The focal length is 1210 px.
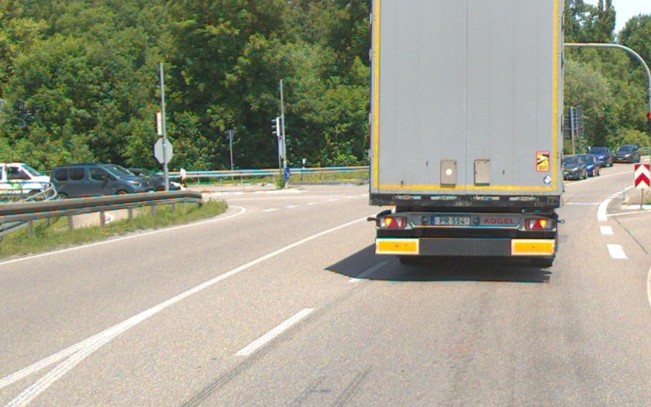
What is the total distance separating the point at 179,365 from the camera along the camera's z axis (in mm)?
9822

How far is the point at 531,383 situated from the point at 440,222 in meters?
7.40

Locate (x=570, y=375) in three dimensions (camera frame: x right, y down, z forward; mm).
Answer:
(1818, 1227, 8952)

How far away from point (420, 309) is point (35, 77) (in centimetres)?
7319

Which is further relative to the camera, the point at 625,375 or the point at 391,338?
the point at 391,338

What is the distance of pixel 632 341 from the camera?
10544 mm

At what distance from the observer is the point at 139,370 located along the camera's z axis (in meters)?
9.59

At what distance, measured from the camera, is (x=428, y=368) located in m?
9.23

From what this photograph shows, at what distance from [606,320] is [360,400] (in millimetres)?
4641

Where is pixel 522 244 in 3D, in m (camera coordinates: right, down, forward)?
(2.55, 0.51, 15.64)

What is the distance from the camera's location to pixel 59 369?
32.1 feet

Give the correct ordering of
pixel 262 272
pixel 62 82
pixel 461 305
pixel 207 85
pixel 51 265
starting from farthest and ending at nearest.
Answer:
pixel 62 82 → pixel 207 85 → pixel 51 265 → pixel 262 272 → pixel 461 305

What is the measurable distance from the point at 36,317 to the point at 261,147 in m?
67.2

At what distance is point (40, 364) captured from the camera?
9.89 metres

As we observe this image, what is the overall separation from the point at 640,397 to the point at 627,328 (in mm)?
3504

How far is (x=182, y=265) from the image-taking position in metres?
19.0

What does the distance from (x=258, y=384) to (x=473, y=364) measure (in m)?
1.81

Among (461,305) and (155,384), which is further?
(461,305)

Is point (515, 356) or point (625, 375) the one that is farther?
point (515, 356)

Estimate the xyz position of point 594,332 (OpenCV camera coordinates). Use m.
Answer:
(2.51, 1.16, 11.21)

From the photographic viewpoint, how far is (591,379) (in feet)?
28.6

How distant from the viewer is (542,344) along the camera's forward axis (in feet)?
34.6

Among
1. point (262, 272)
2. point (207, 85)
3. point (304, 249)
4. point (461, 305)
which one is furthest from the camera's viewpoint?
point (207, 85)
